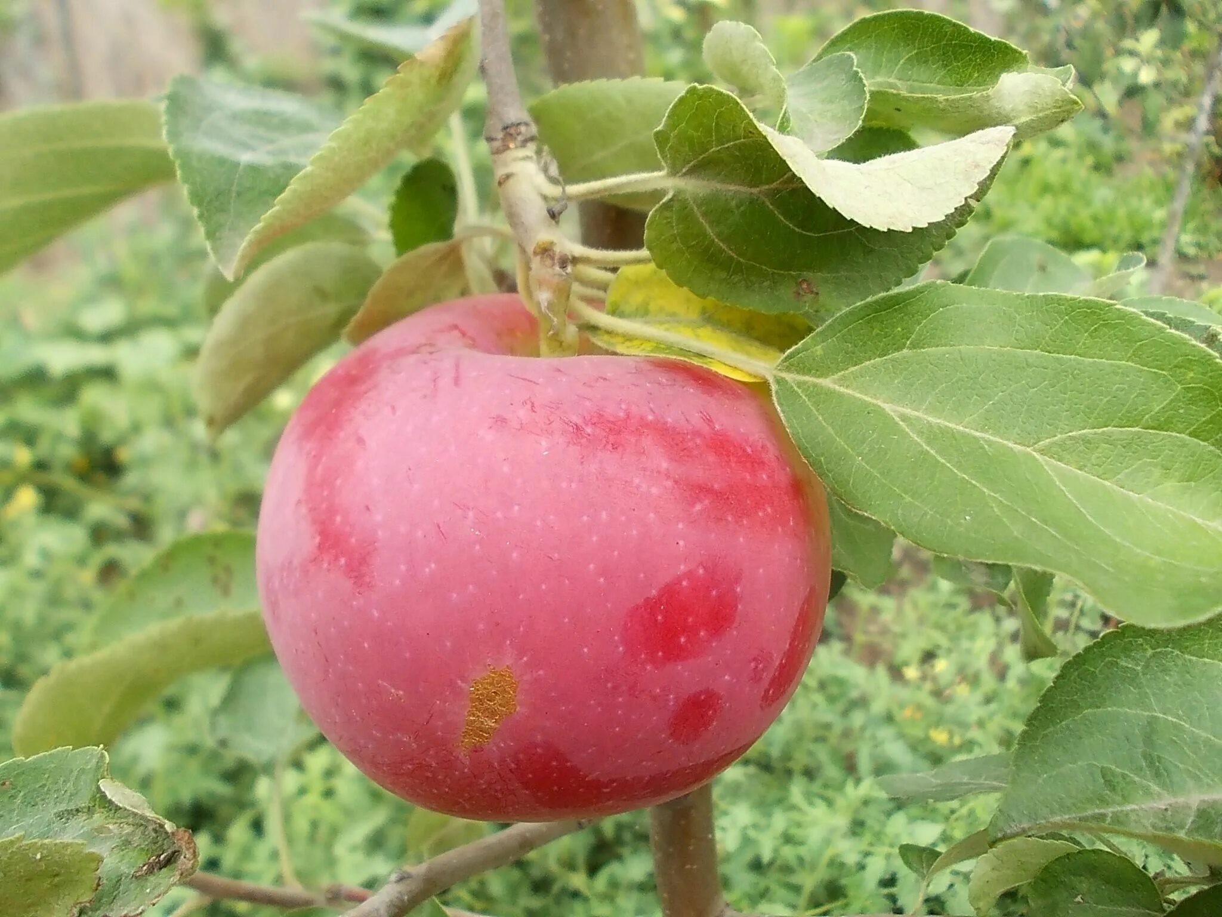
Side to side, the width of the red apple @ (537,570) is about 8cm.
The object referred to as the leaf stem @ (669,340) is roughly 3cm long.
The distance between the lens and the yellowing leaf @ (375,134) is 23cm.
